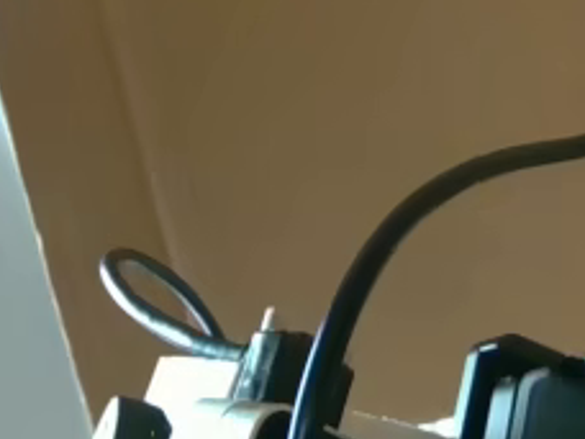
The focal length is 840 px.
(1) Which is further off, point <447, 132> or point <37, 309>?
a. point <37, 309>
b. point <447, 132>
Solution: a. point <37, 309>
(2) If you stretched a string from point <93, 101> straight to point <455, 311>, how long would it be?
a. 449 millimetres
b. 930 millimetres
Solution: a. 449 millimetres
(3) what is distance of point <50, 175> to the camera
a. 2301 millimetres
b. 1431 millimetres
c. 553 millimetres
d. 889 millimetres
Solution: d. 889 millimetres
(4) Is point <304, 44> less than 2000 millimetres out from the lens?
a. Yes
b. No
Solution: a. Yes
(5) Estimate how far point <83, 116> lies from point <304, 44> in the physical scene.
a. 246 millimetres
b. 473 millimetres
c. 128 millimetres
Solution: a. 246 millimetres
